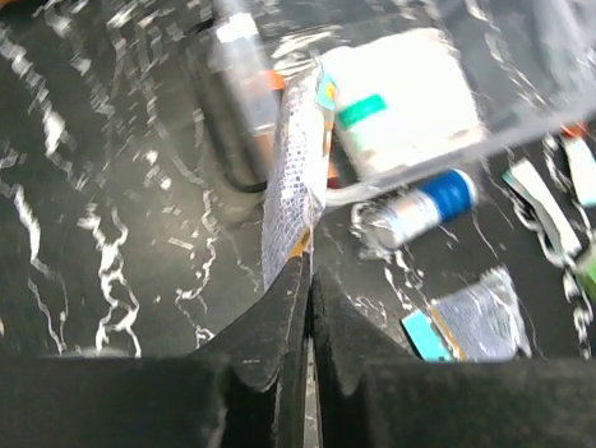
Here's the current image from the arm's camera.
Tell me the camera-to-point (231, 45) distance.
roughly 0.262 m

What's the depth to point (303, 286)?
roughly 0.120 m

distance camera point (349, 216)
roughly 0.389 m

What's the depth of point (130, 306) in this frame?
roughly 0.346 m

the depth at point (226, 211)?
roughly 0.369 m

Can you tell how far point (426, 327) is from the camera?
roughly 0.386 m

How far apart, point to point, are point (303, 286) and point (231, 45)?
roughly 0.182 m

